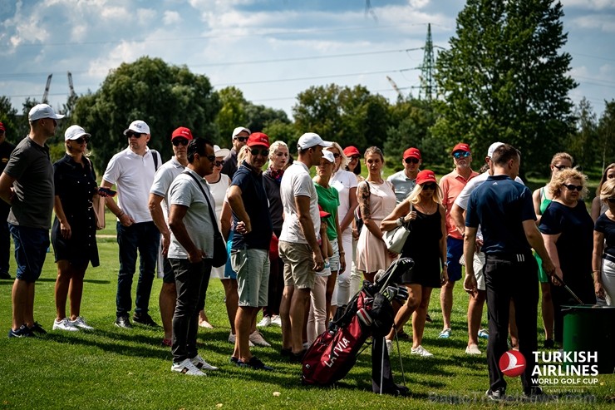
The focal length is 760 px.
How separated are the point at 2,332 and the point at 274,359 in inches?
133

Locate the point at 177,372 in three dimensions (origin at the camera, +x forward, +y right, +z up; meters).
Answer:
(7.52, -1.29, -1.66)

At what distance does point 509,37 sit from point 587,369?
58.3m

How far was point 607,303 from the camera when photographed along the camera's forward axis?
8602mm

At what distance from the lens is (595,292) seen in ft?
28.9

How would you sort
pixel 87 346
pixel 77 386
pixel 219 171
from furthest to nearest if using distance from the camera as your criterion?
pixel 219 171 > pixel 87 346 > pixel 77 386

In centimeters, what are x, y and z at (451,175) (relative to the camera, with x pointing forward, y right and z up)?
(1088, 206, 43)

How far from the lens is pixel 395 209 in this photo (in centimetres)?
922

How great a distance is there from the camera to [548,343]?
968 centimetres

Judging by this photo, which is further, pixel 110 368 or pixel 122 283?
pixel 122 283

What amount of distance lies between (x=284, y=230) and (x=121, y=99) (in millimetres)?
65501

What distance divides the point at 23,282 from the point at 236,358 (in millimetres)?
2655

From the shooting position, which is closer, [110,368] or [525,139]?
[110,368]

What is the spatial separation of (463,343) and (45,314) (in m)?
5.80

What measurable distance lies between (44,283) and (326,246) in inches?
307

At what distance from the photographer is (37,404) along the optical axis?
20.7 ft

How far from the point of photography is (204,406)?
6414 mm

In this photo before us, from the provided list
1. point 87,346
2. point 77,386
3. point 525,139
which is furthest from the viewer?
point 525,139

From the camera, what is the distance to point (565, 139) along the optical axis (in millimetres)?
66312

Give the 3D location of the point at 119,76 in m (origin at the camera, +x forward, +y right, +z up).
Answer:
(72.06, -17.82, 12.12)

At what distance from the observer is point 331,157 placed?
29.8ft

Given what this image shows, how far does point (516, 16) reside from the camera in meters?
63.1

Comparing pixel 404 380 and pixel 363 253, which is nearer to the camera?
pixel 404 380
